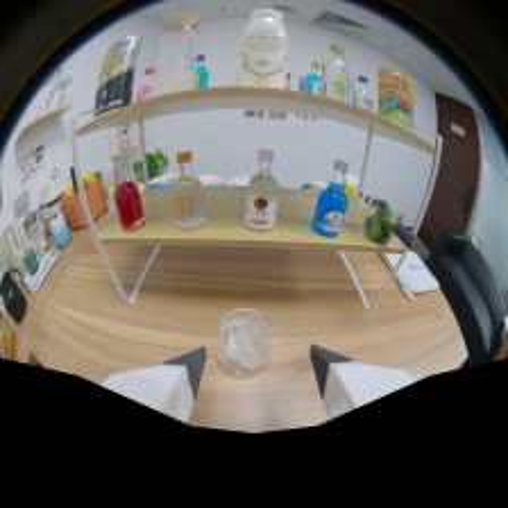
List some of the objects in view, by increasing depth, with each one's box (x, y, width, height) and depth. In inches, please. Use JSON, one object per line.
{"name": "clear liquor bottle", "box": [172, 152, 32, 77], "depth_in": 8.3}
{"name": "glass jar", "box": [116, 163, 29, 68], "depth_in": 8.4}
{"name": "clear liquor bottle", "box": [245, 150, 34, 81], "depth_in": 8.6}
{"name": "blue liquor bottle", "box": [313, 159, 36, 79], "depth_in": 8.7}
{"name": "clear glass with ice", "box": [215, 308, 55, 71], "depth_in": 9.6}
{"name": "wooden two-tier shelf", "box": [73, 86, 367, 225], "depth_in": 10.0}
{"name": "white notebook", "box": [381, 252, 59, 41], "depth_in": 16.1}
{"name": "green potted plant", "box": [134, 150, 36, 31], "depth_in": 46.1}

